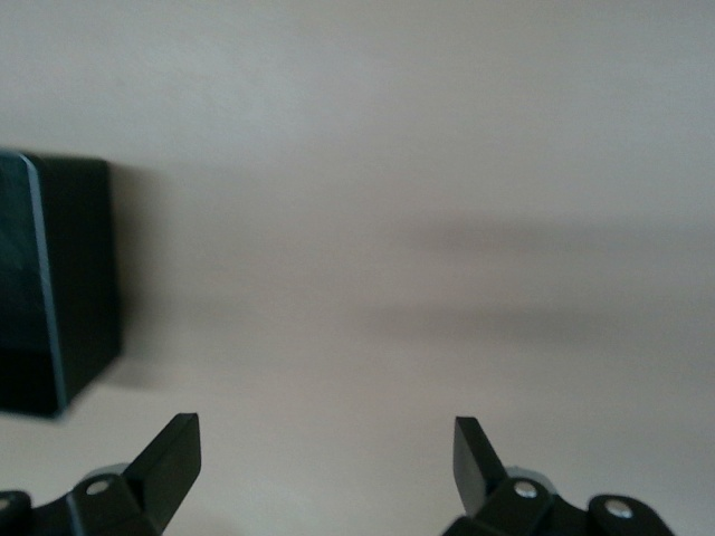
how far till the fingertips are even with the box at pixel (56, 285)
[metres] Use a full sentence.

Only counting the approach direction, the box at pixel (56, 285) is forward of the fingertip plane by 0.197 metres.

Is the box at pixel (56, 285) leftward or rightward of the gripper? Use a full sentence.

Relative to the gripper, the box at pixel (56, 285) is on the left.

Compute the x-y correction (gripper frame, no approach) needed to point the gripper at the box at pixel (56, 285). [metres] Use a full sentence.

It's 0.239 metres to the left and 0.024 metres up in the gripper's frame.

